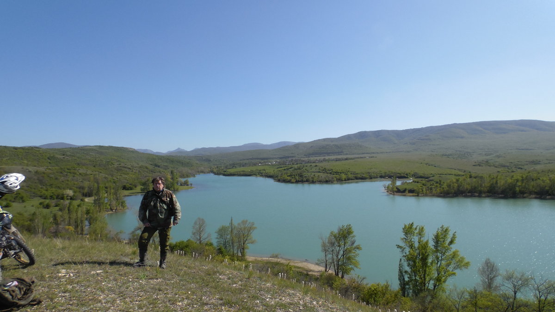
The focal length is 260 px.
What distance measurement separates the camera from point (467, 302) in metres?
16.7

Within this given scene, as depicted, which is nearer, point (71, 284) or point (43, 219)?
point (71, 284)

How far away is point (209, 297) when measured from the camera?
4922 mm

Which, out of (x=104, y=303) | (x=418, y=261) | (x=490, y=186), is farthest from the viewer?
(x=490, y=186)

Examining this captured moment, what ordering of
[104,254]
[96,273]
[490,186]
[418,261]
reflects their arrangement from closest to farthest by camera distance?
1. [96,273]
2. [104,254]
3. [418,261]
4. [490,186]

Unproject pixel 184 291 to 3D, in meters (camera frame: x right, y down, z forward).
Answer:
(-1.75, 2.55, 4.95)

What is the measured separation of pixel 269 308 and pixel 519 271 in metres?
30.3

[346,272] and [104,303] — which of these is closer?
[104,303]

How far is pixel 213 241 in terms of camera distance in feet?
118

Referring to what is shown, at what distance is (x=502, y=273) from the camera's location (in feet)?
74.9

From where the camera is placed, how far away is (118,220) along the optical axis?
161 ft

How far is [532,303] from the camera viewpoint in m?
16.0

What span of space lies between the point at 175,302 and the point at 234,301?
106 cm

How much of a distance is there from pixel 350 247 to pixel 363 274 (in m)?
3.24

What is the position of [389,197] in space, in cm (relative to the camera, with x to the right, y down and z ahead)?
(2881, 1062, 6781)

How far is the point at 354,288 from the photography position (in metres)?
18.1

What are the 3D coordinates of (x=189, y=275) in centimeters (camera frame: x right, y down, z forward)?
(-194, 263, 580)

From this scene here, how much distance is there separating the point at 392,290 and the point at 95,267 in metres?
22.7

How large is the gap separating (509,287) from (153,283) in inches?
944

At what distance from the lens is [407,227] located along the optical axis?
23.4 meters

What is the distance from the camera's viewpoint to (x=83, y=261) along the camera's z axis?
558 centimetres

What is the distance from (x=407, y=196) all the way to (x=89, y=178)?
88.6m

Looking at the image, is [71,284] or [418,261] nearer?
[71,284]
